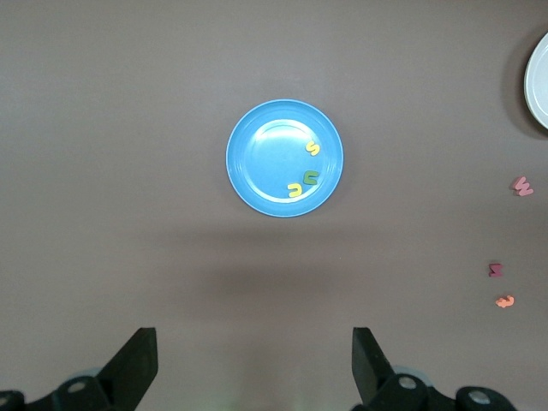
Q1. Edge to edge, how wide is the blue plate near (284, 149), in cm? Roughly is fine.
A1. 20 centimetres

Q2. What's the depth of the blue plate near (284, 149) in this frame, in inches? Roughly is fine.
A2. 23 inches

